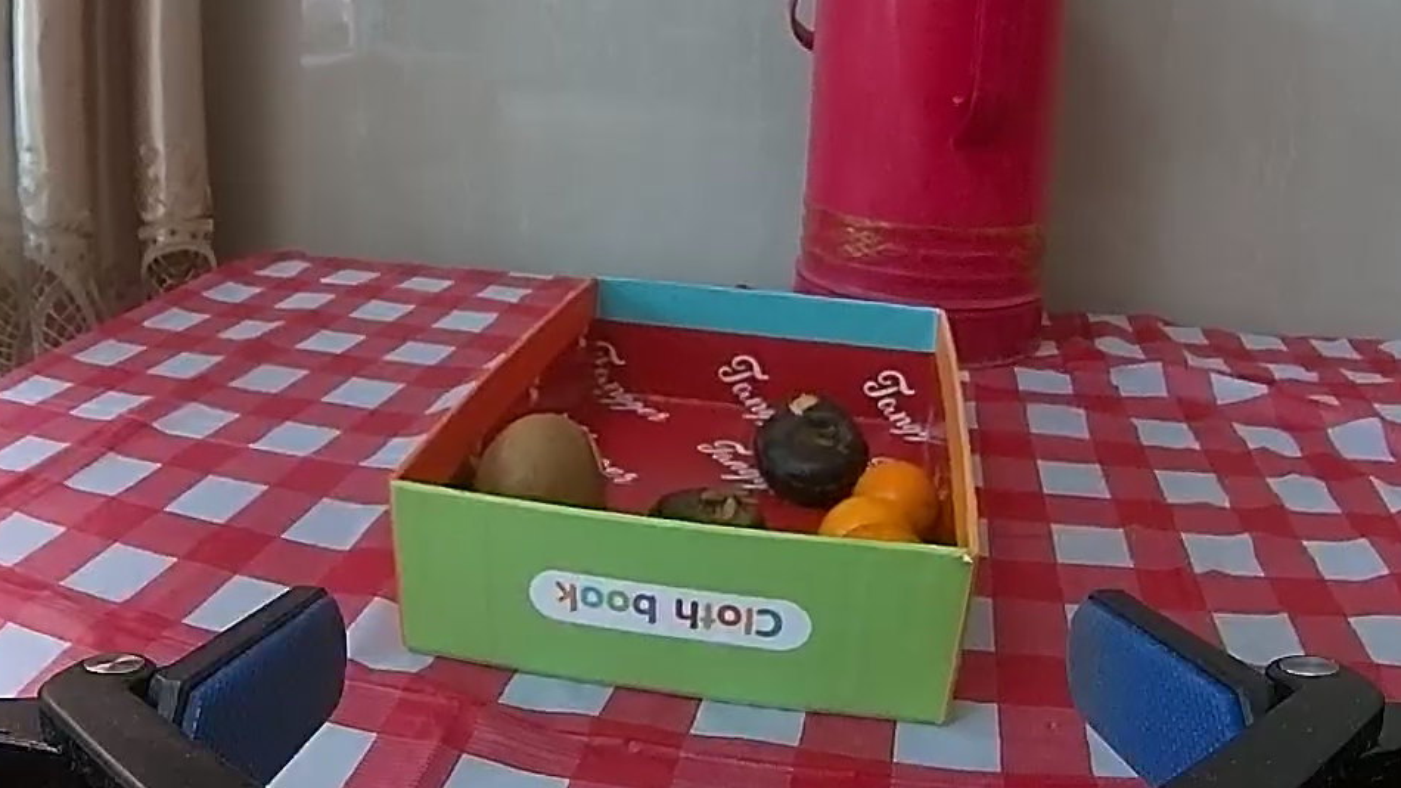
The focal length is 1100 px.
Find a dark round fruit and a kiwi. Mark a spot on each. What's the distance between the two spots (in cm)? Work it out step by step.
Dark round fruit: at (813, 455), depth ≈ 42.6 cm
Kiwi: at (543, 455), depth ≈ 34.9 cm
Difference in the image plane ≈ 9.4 cm
Depth difference = 42.6 - 34.9 = 7.7 cm
Total distance = √(difference in the image plane² + depth difference²) = √(9.4² + 7.7²) = 12.2 cm
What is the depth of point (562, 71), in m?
0.75
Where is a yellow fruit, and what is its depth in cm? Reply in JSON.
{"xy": [895, 481], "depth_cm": 39.2}
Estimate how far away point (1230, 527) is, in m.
0.42
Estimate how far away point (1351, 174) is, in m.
0.67
